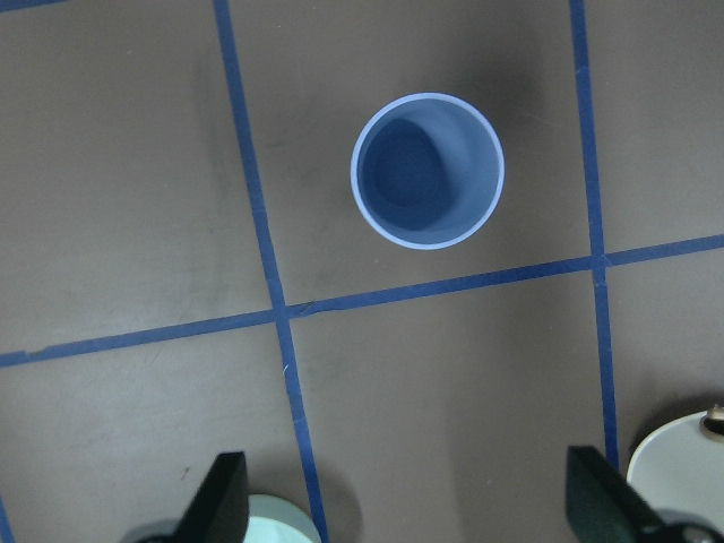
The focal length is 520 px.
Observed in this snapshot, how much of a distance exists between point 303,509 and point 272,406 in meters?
0.09

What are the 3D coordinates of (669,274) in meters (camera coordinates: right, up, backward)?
(0.223, -0.005, -0.387)

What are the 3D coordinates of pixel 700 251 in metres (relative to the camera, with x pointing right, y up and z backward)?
(0.245, 0.012, -0.385)

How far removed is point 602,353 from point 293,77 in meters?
0.30

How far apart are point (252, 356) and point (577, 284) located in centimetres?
24.6

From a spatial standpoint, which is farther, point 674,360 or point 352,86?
point 674,360

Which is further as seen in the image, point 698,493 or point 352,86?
point 698,493

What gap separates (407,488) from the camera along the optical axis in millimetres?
411

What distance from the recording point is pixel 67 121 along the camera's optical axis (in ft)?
1.16

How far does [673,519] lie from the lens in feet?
1.36

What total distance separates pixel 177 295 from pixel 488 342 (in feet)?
0.76

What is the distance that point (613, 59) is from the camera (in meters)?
0.36

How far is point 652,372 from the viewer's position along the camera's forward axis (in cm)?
40.0

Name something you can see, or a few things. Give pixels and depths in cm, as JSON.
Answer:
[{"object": "cup", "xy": [428, 171], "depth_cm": 36.5}]

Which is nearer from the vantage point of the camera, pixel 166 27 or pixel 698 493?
pixel 166 27

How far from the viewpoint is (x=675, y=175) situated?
374 mm

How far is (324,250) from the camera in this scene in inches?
14.80

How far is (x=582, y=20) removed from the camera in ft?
1.16
